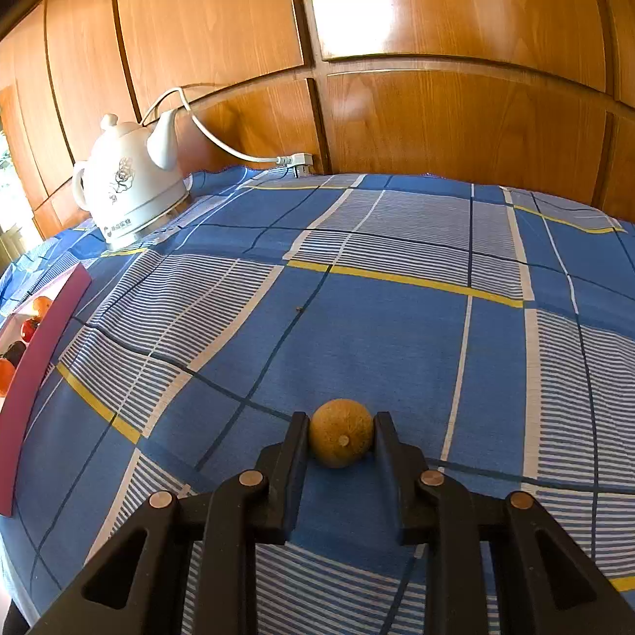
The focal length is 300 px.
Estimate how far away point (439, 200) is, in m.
0.264
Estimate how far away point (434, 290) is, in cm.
17.8
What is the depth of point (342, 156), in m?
0.360
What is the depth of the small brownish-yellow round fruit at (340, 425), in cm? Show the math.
Real size ≈ 2.7 cm
Edges: (340, 398), (340, 467)
Apparent size = 467 - 398 = 69 px
Depth = focal length × real size / apparent size = 300 × 2.7 / 69 = 11.7 cm
